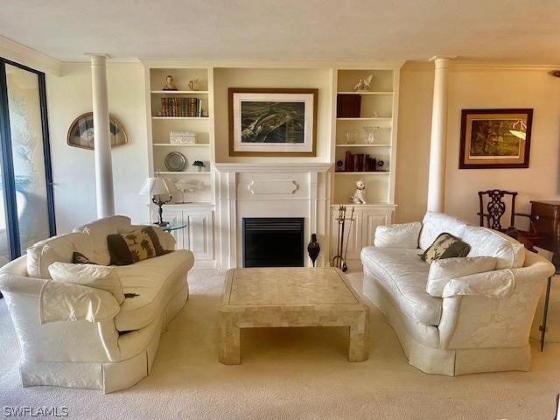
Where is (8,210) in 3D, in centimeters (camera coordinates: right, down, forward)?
(-281, 0, 415)

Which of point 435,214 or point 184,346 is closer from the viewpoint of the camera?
point 184,346

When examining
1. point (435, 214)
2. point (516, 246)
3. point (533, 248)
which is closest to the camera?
point (516, 246)

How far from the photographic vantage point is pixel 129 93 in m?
4.95

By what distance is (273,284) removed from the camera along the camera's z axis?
319 cm

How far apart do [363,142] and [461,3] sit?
2.42 metres

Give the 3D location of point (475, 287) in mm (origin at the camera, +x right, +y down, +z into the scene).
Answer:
(1211, 480, 2482)

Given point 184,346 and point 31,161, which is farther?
point 31,161

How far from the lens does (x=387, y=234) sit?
13.6ft

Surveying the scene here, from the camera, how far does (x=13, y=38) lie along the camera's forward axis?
3.79m

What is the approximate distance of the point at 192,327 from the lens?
3324 mm

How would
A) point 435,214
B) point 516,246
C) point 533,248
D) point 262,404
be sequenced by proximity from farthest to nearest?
1. point 533,248
2. point 435,214
3. point 516,246
4. point 262,404

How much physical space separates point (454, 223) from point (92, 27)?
3.63m

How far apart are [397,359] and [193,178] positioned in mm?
3366

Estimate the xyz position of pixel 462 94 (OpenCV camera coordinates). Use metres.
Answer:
(2.31, -1.47, 5.07)

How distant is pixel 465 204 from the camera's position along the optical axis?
525 centimetres

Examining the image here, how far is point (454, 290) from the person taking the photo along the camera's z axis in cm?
249

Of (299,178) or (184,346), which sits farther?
(299,178)

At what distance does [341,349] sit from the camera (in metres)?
2.97

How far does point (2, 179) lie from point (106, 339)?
2686 mm

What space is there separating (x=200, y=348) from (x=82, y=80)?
3.75 meters

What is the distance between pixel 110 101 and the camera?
495cm

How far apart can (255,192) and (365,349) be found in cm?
263
